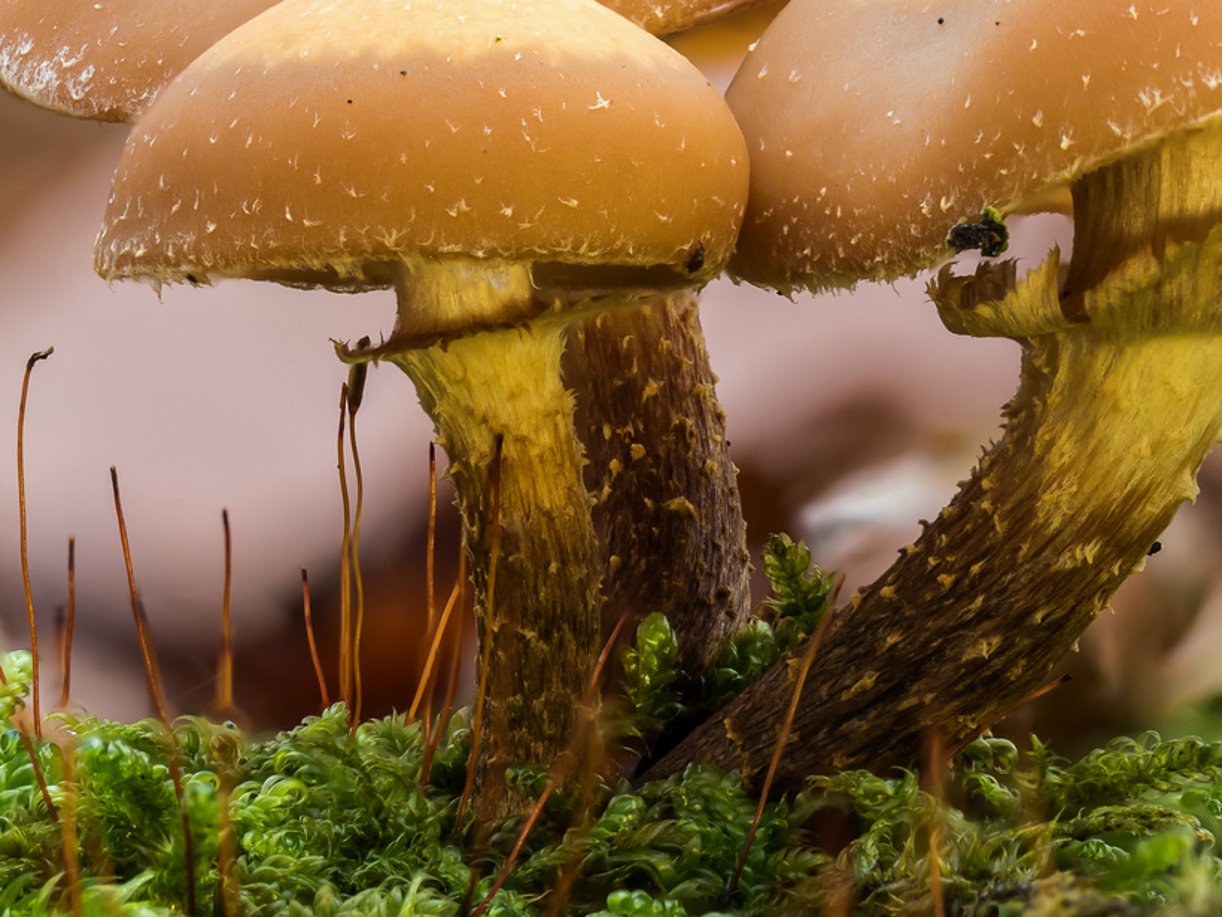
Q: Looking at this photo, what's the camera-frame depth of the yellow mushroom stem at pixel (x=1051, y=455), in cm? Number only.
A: 10.4
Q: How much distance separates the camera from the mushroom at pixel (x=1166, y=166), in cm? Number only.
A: 9.8
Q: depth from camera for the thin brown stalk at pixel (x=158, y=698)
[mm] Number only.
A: 95
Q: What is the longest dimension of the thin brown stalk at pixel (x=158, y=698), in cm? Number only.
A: 2.0
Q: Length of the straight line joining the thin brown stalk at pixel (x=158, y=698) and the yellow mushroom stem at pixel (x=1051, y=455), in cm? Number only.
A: 4.4
